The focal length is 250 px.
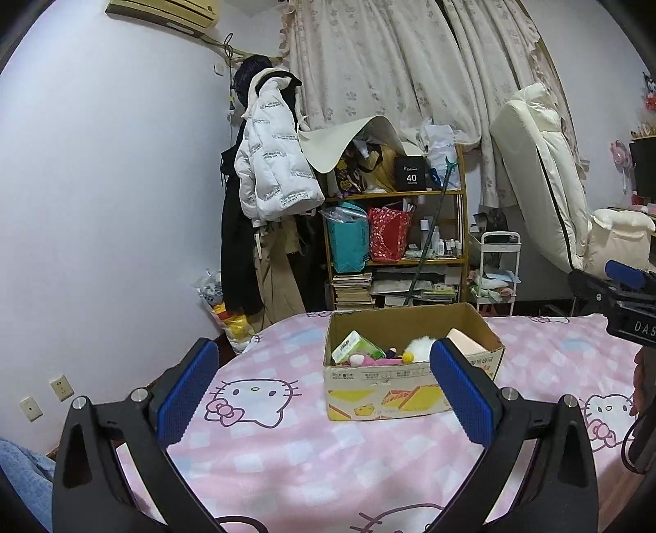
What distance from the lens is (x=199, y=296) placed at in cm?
116.2

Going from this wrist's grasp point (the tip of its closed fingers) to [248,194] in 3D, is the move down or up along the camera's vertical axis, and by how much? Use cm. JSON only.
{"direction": "up", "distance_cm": 34.3}

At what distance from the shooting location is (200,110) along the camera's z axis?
1110mm

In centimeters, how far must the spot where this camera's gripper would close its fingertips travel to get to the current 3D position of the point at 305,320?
56.4

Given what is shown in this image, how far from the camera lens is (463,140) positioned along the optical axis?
1.062 metres

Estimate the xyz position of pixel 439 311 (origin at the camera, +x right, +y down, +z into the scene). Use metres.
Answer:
(0.195, 0.076, 0.397)

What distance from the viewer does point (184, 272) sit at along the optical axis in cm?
110.2

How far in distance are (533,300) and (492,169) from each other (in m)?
0.871

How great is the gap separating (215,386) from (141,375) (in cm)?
80.5

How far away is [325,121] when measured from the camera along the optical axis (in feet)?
4.189

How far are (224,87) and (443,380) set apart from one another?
1.814 metres

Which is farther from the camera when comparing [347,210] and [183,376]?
[347,210]

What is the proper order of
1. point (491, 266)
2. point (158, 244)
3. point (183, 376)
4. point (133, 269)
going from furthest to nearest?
point (491, 266)
point (158, 244)
point (133, 269)
point (183, 376)

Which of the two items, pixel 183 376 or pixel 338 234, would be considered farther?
pixel 338 234

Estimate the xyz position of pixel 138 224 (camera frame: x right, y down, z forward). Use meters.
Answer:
(-0.811, -0.189, 0.877)

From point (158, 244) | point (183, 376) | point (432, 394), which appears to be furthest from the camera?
point (158, 244)

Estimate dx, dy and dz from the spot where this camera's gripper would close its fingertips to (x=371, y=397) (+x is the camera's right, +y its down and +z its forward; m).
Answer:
(0.061, 0.134, 0.162)

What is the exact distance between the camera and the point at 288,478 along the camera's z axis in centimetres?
22.6

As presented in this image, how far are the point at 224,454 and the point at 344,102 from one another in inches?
62.58

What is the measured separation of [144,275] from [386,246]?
3.681ft

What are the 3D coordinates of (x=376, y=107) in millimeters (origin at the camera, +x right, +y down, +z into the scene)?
(306, -943, 1262)

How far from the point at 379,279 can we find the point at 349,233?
0.301 m

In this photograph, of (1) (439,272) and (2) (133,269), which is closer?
(2) (133,269)

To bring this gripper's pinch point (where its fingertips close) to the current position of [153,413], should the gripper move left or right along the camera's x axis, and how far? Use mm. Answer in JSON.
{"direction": "left", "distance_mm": 51}

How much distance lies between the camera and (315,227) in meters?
1.399

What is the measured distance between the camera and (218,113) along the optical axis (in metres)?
1.237

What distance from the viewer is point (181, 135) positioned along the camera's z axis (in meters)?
1.025
